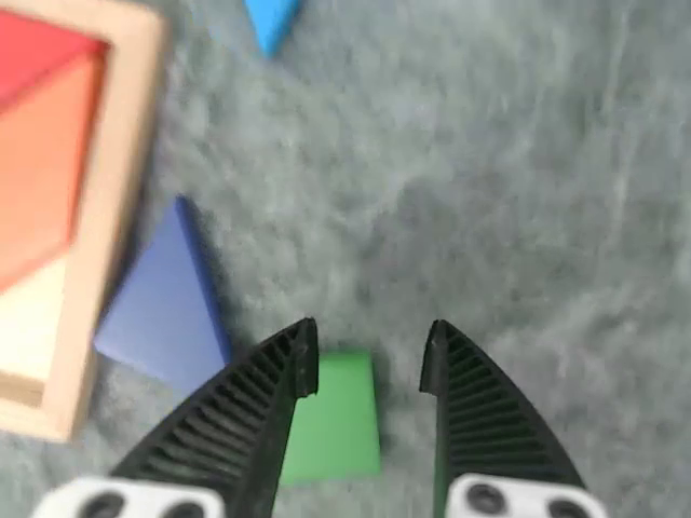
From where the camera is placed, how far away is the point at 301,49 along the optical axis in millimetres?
128

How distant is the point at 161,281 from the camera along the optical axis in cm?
13.2

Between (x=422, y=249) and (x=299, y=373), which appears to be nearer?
(x=299, y=373)

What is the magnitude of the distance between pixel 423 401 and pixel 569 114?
0.295ft

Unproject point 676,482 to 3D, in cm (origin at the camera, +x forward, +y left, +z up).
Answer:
(15.0, -10.4, -7.1)

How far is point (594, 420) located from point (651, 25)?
11.0 cm

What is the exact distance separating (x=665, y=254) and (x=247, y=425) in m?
0.12

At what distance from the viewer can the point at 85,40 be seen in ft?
0.39

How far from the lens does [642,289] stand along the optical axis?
138 mm

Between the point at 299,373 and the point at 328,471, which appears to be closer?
the point at 299,373

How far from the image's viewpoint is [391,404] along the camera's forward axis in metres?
0.15

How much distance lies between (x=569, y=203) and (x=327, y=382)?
8.3cm

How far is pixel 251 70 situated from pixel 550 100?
0.08 m

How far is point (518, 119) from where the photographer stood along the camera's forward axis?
131 mm

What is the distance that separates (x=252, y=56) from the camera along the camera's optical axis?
0.13 meters

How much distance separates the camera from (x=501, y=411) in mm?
94

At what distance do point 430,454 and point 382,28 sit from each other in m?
0.12

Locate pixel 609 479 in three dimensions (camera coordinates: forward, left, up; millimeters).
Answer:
(150, -83, -70)

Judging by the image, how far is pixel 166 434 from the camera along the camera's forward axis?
86 millimetres

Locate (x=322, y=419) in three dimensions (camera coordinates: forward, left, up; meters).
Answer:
(0.139, 0.005, -0.047)

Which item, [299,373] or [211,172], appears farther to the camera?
[211,172]
